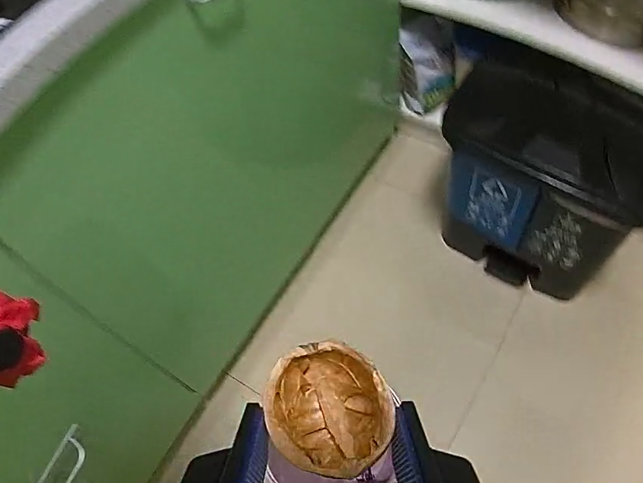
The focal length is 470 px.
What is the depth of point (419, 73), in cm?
99.9
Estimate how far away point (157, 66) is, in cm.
42.2
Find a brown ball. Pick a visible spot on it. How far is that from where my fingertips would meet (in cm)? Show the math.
Where the fingertips would meet: at (329, 432), depth ≈ 12.9 cm
Brown ball: at (327, 405), depth ≈ 12.1 cm
Forward = object depth - fingertip depth = 12.1 - 12.9 = -0.8 cm
Right of the fingertips ≈ 0.0 cm
Down from the fingertips ≈ -1.0 cm
Distance = √(forward² + right² + down²) = √((-0.8)² + 0.0² + (-1.0)²) = 1.3 cm
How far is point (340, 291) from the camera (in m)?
1.024
